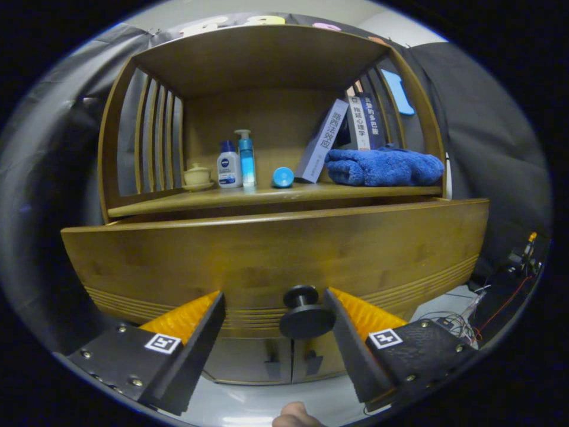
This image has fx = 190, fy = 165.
[request] How far are the blue round cap at (282, 177) and the small lidded cup at (197, 177) from each other?
[reply] 0.273m
[request] What is the direct line distance between the countertop at (269, 196) and the surface at (268, 229)?
[reply] 0.095m
[request] How much distance lies between the folded blue towel at (384, 166) and the blue pump bottle at (246, 159), point to point?
[reply] 0.352m
[request] nearer the camera? the countertop at (269, 196) or the blue pump bottle at (246, 159)
[reply] the countertop
[request] Which one is closer to the lens, the small lidded cup at (197, 177) or the blue round cap at (282, 177), in this image?
[reply] the blue round cap
